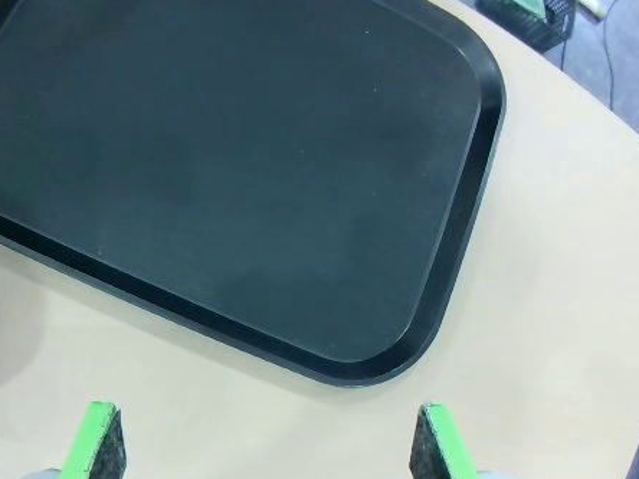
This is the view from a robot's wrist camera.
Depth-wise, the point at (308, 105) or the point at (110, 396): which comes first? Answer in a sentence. Comparing how far the point at (308, 105) and the point at (110, 396) are from the camera, the nearer is the point at (110, 396).
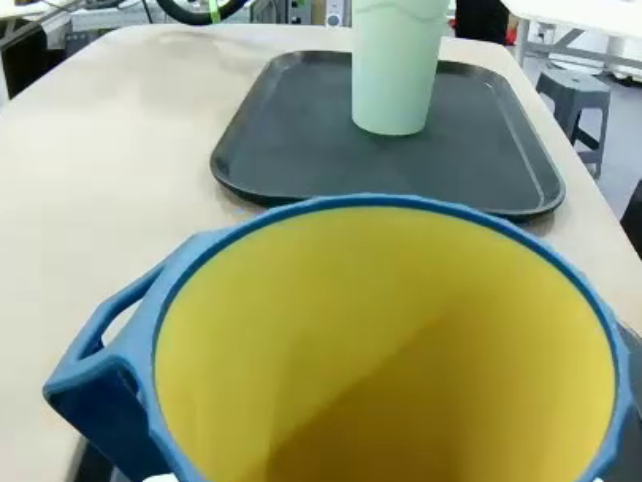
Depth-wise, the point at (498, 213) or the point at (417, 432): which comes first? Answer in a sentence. Comparing how far the point at (498, 213) and the point at (417, 432) are from the camera, the nearer is the point at (417, 432).
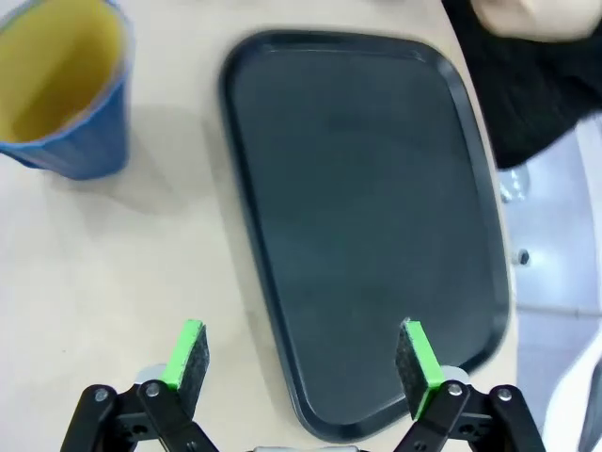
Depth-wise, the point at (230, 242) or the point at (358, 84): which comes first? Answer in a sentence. Comparing how far the point at (230, 242) and the point at (358, 84) are from the camera, the nearer is the point at (230, 242).
